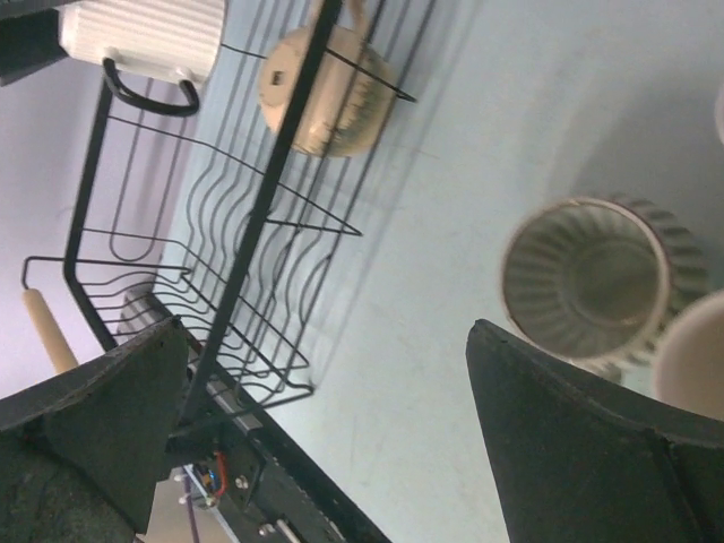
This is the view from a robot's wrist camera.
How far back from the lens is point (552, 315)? 0.306 meters
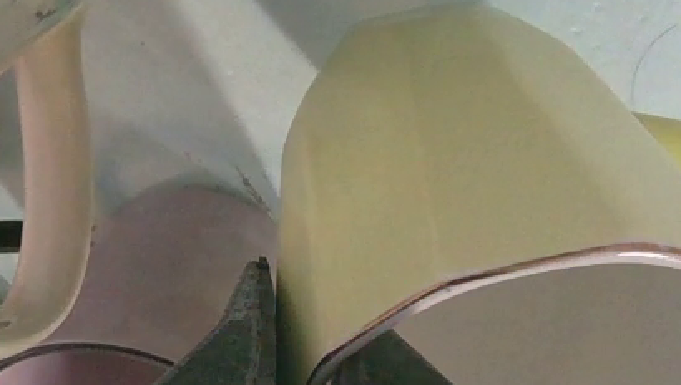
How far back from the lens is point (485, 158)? 0.108 meters
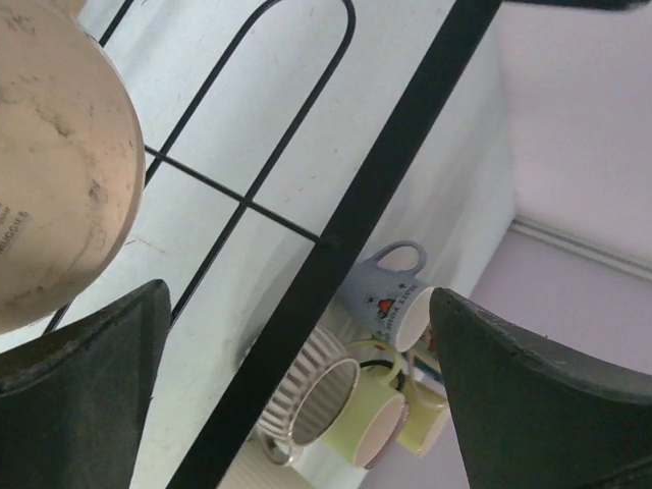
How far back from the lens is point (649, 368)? 0.762 meters
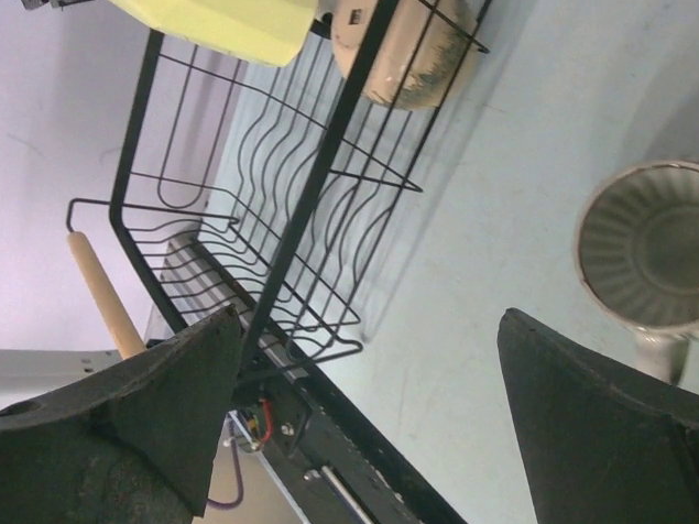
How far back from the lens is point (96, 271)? 0.469 meters
